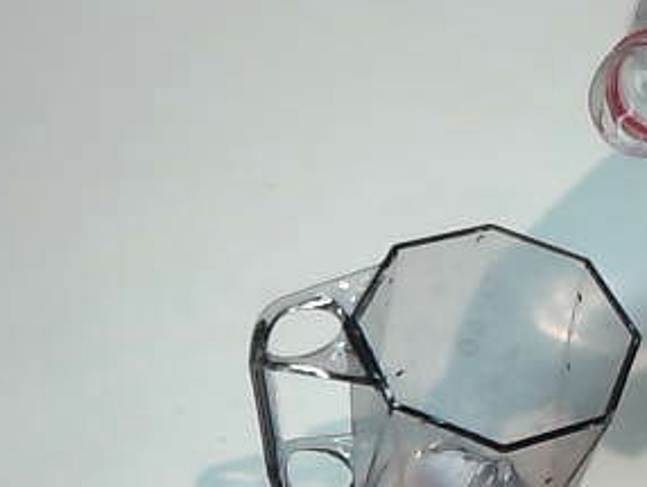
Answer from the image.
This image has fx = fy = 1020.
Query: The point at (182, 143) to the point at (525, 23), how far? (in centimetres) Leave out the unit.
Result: 21.1
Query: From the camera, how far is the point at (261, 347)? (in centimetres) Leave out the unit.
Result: 29.4
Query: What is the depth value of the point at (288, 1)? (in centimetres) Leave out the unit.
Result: 57.7
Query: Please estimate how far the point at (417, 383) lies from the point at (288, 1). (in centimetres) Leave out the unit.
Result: 30.6
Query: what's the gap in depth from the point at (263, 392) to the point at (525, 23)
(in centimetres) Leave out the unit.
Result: 27.2
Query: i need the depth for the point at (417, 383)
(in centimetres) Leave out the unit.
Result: 33.2
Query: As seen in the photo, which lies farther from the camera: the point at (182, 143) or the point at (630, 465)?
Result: point at (182, 143)
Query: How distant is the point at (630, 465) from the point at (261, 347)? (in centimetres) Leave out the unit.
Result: 16.2
